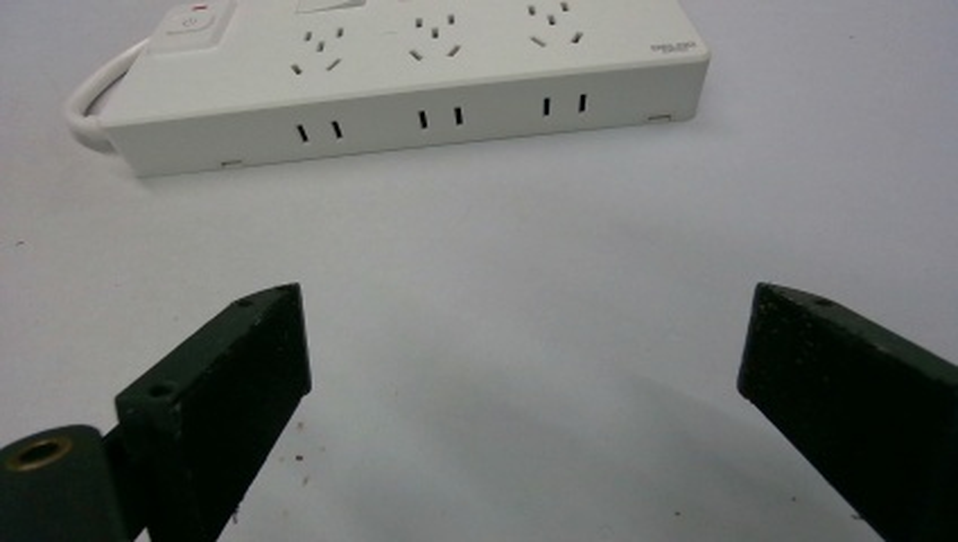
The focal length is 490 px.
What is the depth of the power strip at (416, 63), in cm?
17.5
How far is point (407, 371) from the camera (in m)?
0.13
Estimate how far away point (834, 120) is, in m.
0.17
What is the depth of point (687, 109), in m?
0.18
